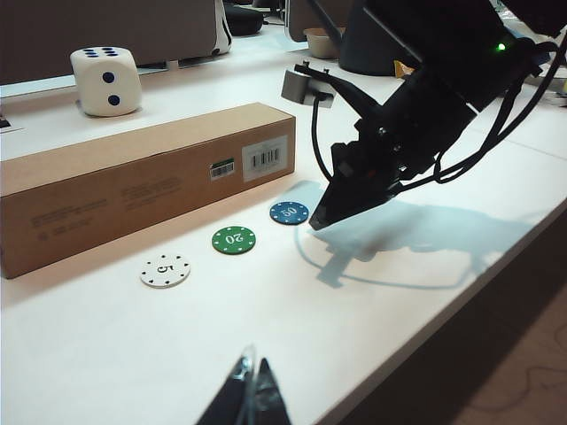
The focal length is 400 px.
How far is the long brown cardboard box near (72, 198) beyond where the jaws currently end, along the gripper axis?
21.1 cm
Which side would I find the long brown cardboard box on relative to my fingers, left or right?
Left
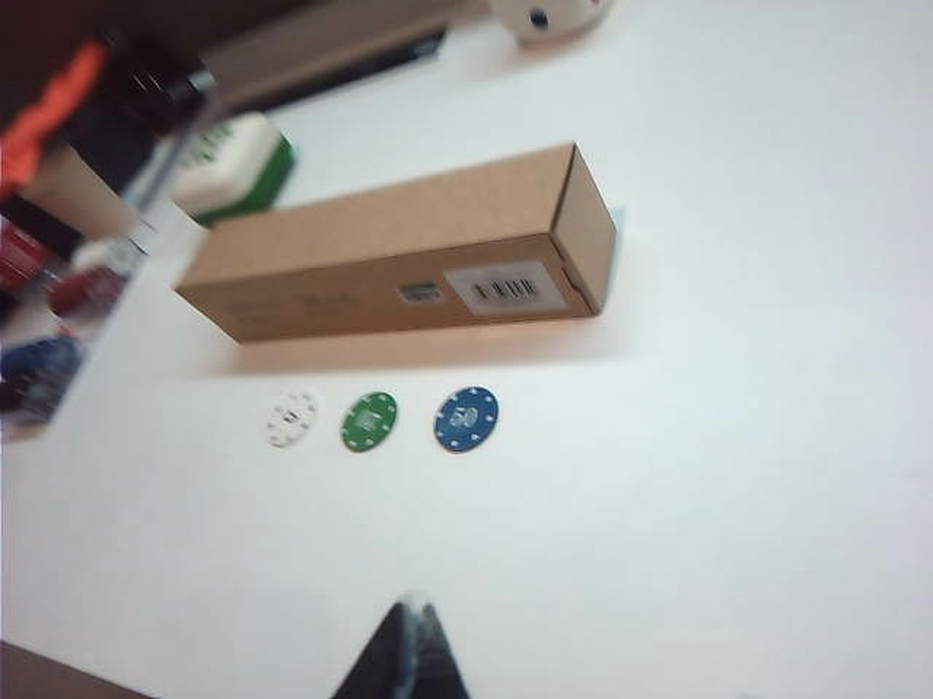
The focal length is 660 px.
How far is the blue chip beyond where the jaws currently end, along the gripper axis?
22.0 cm
Which side would I find the long brown cardboard box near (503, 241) on relative to my fingers, left or right?
Right
